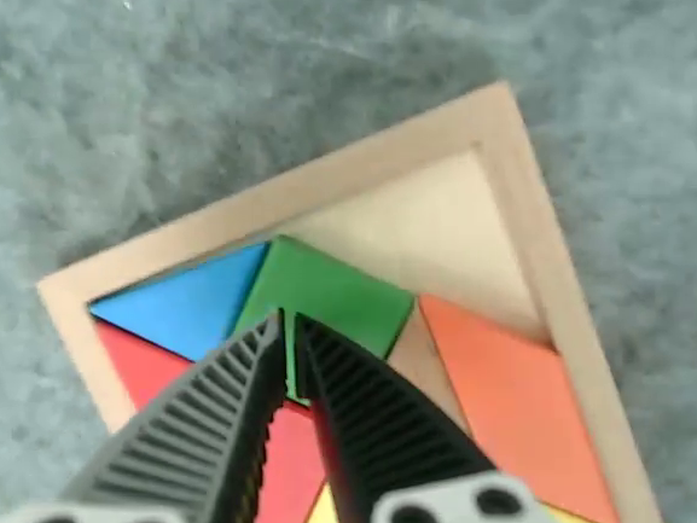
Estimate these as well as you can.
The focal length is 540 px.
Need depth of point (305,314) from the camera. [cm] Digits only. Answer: 13.2
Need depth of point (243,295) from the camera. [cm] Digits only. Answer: 13.2
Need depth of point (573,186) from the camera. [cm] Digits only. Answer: 13.2
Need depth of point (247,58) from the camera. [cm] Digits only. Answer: 13.1
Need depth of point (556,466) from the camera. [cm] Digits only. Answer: 13.4
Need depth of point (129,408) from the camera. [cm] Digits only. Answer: 14.1
